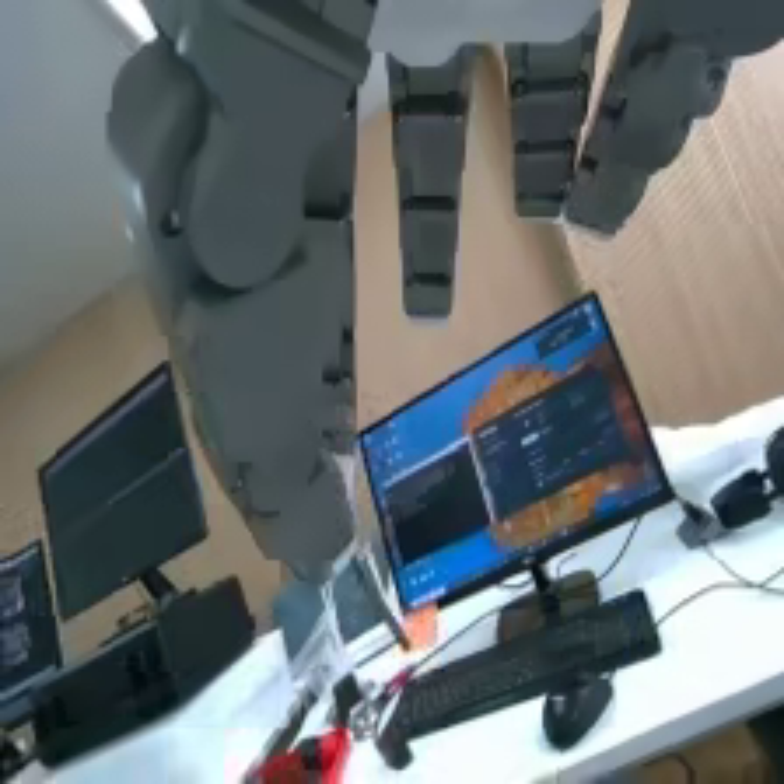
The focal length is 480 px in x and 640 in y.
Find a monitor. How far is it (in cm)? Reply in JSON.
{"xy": [533, 449], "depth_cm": 93.1}
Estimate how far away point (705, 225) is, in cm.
230.5
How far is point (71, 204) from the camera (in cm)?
264.9
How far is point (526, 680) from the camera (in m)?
0.706
